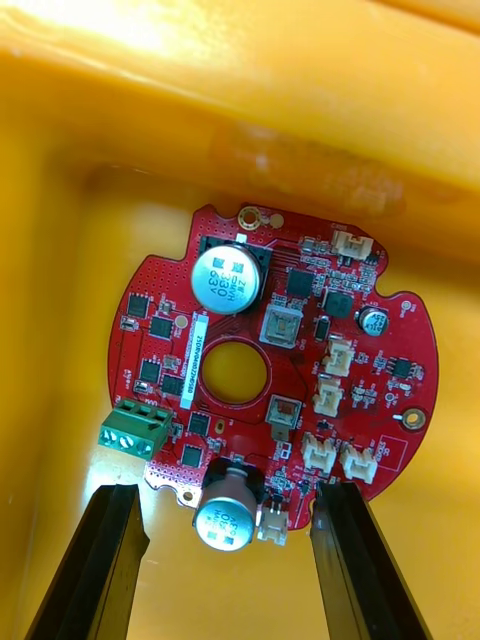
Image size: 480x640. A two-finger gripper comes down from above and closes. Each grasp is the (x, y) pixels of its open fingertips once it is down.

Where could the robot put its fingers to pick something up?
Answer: [[282, 341], [390, 365]]

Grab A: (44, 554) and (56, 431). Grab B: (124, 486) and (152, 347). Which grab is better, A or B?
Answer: B

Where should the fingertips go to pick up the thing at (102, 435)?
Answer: [[137, 469], [147, 371]]

